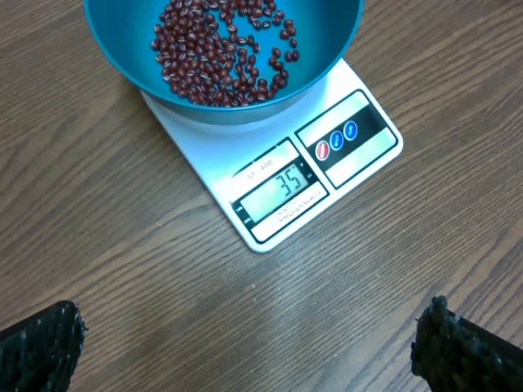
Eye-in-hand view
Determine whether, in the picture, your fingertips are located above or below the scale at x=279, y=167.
Below.
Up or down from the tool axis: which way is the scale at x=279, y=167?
Down.
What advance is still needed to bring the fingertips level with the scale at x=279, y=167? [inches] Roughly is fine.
7 inches.
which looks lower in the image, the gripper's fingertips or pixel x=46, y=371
Pixel x=46, y=371.
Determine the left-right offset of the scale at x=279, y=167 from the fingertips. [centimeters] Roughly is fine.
2 centimeters right.
